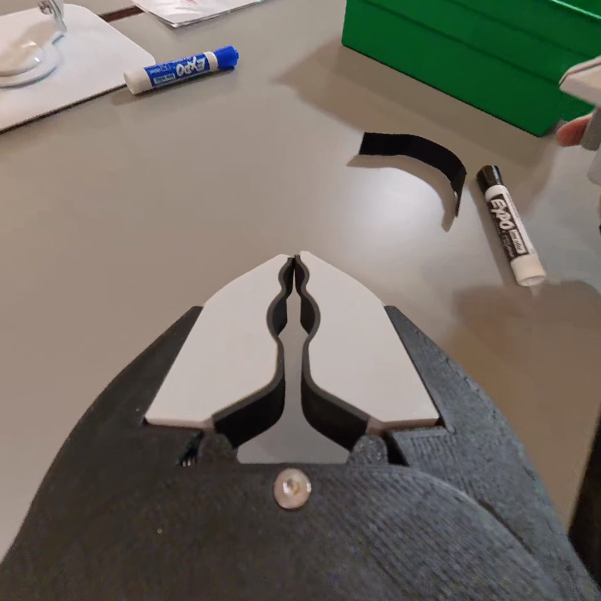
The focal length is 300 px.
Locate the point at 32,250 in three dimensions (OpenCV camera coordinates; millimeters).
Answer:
(-180, -35, 199)

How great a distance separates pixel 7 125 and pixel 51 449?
0.26m

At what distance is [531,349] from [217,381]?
0.760 feet

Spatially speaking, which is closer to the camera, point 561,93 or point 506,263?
point 506,263

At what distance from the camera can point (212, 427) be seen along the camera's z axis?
2.56 inches

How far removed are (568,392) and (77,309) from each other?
0.32 metres

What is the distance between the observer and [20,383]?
0.547 ft

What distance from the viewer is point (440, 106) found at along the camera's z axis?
1.093 feet

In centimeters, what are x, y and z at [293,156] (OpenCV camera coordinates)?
(-0.6, -13.4, 27.0)

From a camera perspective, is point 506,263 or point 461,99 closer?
point 506,263

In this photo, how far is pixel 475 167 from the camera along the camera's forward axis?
29.4 centimetres

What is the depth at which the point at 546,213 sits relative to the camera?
279 millimetres

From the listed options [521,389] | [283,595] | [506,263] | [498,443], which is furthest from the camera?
[506,263]

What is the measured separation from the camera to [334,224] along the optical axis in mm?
242

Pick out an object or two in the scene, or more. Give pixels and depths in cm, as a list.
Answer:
- blue marker (181, 69): 28.2 cm
- curled black strap (426, 157): 28.5 cm
- black marker (509, 225): 24.5 cm
- green bin (483, 24): 27.9 cm

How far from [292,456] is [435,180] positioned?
26.2 centimetres

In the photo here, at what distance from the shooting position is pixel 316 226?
9.40 inches

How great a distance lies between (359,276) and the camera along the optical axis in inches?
8.81
